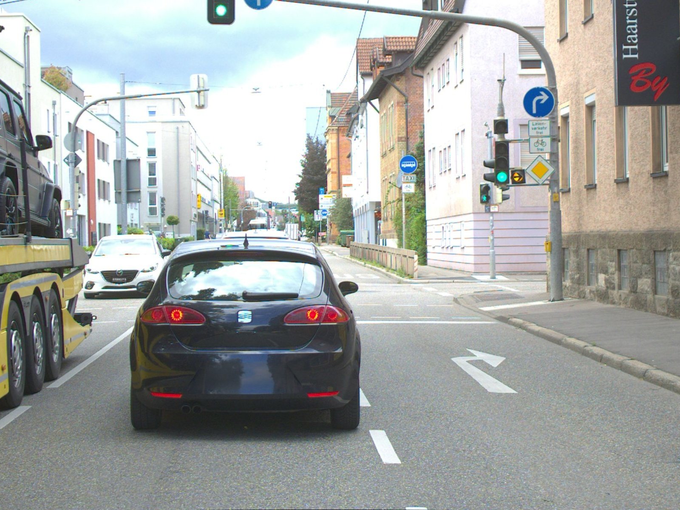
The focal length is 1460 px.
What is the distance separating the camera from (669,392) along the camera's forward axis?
45.6ft

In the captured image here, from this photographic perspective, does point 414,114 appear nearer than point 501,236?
No

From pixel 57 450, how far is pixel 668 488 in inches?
165

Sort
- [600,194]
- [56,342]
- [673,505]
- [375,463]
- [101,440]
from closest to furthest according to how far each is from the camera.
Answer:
[673,505] < [375,463] < [101,440] < [56,342] < [600,194]

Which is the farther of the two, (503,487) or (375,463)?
(375,463)

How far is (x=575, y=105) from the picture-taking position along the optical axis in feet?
95.3

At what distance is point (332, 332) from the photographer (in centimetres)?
1019

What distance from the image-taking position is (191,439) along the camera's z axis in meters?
10.5

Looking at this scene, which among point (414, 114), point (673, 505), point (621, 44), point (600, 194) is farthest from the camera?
point (414, 114)

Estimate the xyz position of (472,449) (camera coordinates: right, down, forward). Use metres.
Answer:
(0.94, 1.38, 10.39)

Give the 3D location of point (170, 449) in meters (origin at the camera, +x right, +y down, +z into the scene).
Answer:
(-1.17, 1.34, 10.07)

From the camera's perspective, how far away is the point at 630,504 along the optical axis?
8.37m

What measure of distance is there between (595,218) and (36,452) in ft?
61.0

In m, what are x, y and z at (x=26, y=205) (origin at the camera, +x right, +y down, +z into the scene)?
(-3.25, -0.51, 15.03)

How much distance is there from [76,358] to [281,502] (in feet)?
26.3

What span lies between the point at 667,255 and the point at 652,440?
453 inches

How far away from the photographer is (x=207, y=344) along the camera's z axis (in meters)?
10.1

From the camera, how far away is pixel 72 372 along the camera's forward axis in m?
15.6

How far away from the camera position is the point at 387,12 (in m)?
27.3

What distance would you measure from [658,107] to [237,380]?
11487mm

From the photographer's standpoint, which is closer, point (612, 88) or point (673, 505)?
point (673, 505)

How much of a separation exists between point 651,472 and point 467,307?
19445 mm

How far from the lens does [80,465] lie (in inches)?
378
